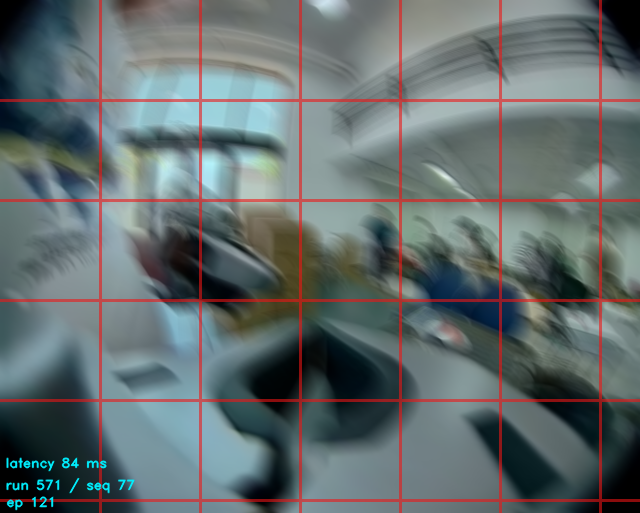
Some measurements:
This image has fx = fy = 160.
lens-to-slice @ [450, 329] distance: 0.60 meters
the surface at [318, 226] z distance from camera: 3.50 meters
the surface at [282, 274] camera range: 1.75 meters
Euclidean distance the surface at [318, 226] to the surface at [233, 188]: 1.89 meters
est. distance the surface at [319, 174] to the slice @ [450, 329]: 3.40 meters
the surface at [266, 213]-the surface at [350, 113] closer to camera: The surface at [266, 213]
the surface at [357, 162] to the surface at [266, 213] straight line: 2.76 meters
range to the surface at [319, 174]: 3.22 meters
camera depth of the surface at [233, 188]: 2.75 meters
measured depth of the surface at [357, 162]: 3.55 meters
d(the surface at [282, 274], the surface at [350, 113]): 3.59 meters
